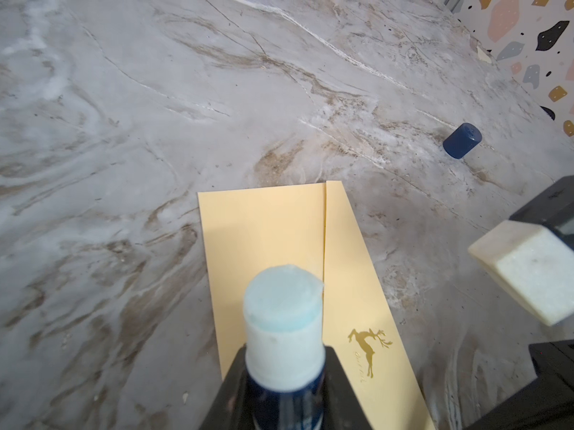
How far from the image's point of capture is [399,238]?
7.44 inches

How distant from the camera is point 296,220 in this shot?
170 millimetres

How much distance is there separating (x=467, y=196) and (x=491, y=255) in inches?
7.22

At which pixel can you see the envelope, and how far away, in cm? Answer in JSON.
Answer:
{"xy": [266, 230], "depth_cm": 16.1}

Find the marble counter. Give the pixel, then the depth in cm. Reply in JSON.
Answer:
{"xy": [99, 149], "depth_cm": 15.7}

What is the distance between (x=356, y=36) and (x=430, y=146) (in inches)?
7.07

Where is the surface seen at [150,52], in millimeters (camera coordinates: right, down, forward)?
(-115, -127, 210)

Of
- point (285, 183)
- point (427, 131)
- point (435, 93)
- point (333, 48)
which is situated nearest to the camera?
point (285, 183)

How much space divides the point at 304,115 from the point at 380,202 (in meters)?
0.102

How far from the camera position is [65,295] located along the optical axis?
0.117 meters

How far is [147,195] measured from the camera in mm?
151

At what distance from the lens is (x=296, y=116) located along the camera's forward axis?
0.223 m

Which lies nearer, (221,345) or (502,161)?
(221,345)

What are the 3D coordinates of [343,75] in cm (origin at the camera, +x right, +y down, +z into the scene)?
(6.4, -14.5, 27.7)

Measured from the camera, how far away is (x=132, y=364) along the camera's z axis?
111 millimetres

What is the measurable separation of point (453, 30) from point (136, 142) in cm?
56.0

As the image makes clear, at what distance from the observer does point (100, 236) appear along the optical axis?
0.133 meters

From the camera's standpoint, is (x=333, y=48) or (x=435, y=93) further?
(x=435, y=93)

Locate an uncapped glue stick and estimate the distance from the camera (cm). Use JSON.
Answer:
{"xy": [284, 326], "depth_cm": 5.9}

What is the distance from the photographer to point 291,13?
0.309m
